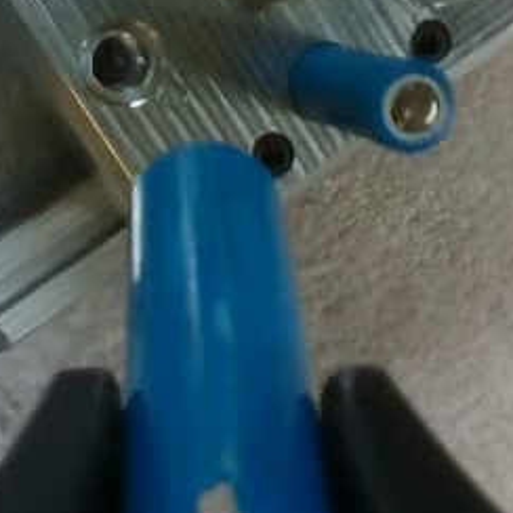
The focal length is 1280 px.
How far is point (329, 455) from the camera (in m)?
0.098
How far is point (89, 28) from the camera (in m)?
0.277
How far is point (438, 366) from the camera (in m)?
0.370
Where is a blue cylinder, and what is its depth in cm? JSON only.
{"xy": [223, 474], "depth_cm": 9.2}
